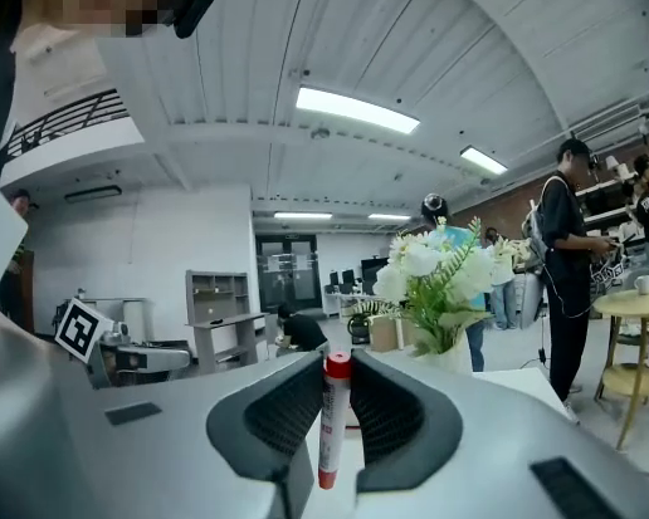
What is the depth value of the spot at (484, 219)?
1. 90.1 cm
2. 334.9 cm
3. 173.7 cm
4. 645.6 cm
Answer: 2. 334.9 cm
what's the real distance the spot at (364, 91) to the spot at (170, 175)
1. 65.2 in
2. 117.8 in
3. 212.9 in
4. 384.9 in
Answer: 2. 117.8 in
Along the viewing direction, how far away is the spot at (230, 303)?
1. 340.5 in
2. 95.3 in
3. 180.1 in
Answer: 2. 95.3 in
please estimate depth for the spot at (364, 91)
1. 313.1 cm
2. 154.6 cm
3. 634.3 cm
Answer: 2. 154.6 cm
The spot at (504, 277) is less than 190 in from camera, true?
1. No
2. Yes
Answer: 2. Yes
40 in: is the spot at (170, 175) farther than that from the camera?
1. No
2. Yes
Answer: 2. Yes
